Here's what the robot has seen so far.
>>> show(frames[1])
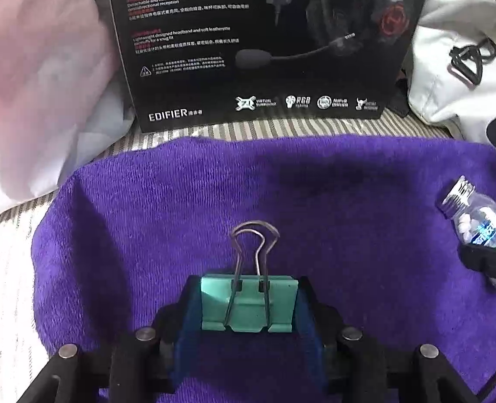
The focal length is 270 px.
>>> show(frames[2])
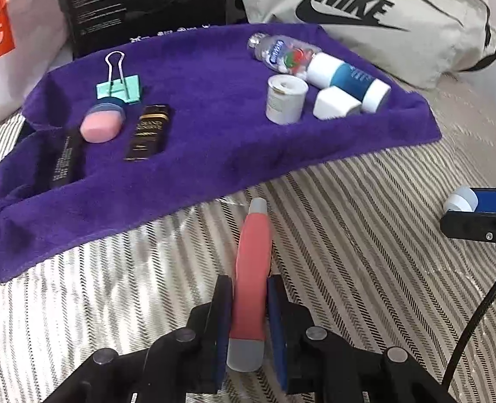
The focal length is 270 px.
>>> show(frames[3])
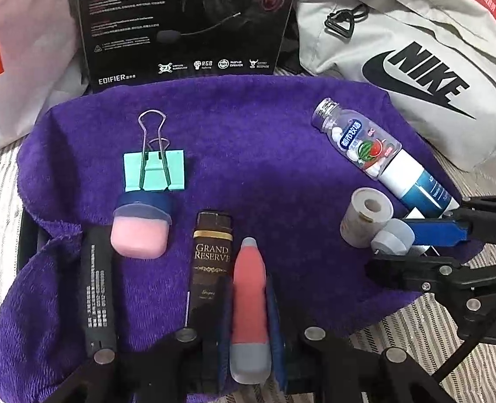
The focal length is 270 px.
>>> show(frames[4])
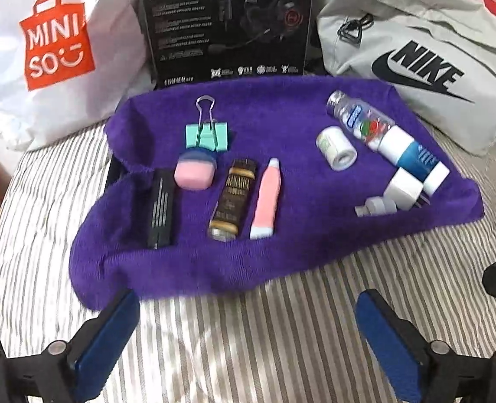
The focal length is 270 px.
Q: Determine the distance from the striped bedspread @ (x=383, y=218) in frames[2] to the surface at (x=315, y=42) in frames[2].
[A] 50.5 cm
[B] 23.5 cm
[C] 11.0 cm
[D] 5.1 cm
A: B
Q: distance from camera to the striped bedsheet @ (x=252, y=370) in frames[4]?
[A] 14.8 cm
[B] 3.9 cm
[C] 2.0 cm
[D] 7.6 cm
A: A
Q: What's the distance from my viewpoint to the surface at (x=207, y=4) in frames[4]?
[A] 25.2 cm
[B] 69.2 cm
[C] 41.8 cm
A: A
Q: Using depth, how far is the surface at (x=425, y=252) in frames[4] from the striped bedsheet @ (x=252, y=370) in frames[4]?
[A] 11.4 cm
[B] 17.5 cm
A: B
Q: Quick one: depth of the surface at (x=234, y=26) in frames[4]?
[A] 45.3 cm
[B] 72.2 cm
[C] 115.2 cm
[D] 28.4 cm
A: D
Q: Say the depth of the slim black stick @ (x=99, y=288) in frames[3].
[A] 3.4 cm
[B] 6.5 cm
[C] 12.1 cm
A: C
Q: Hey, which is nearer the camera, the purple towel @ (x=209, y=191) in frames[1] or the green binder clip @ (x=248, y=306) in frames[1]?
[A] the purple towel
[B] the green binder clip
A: B
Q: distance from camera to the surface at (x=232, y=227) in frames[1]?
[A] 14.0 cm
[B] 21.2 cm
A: A
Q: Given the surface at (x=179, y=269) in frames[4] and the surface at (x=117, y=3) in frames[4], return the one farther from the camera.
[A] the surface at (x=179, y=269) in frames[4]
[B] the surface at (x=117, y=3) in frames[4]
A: B
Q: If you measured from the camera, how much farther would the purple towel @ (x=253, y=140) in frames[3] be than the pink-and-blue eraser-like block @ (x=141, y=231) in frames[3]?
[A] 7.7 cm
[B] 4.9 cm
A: A
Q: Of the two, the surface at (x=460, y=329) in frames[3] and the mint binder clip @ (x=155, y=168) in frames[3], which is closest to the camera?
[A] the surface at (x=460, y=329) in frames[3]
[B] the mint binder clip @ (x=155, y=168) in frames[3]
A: A
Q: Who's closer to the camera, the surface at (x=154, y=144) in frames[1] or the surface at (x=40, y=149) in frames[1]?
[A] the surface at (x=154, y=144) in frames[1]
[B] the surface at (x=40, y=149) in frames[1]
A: B
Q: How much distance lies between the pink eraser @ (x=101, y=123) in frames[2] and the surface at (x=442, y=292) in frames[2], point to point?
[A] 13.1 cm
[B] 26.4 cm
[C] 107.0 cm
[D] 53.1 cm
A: B
